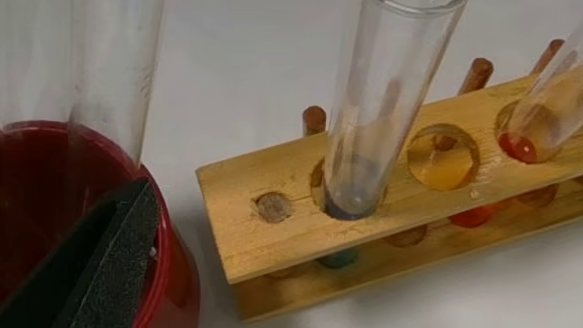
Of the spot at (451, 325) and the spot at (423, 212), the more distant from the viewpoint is the spot at (451, 325).
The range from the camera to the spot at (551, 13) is 312 millimetres.
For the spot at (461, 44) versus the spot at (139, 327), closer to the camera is the spot at (139, 327).
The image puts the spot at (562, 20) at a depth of 310 millimetres.
